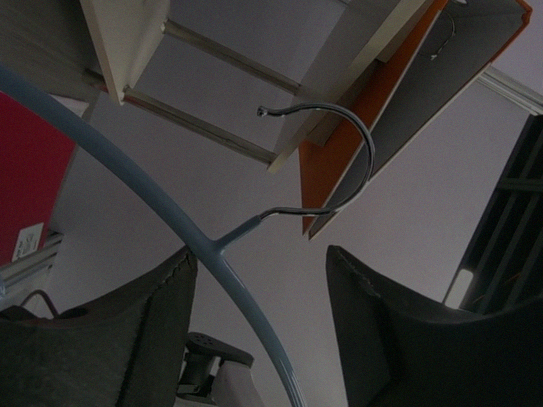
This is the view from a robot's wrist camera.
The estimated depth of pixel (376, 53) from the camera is 300 millimetres.
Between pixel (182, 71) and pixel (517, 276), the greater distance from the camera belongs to pixel (517, 276).
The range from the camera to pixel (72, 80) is 501 millimetres.
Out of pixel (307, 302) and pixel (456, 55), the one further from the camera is pixel (307, 302).
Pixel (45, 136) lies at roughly 475 millimetres from the camera.
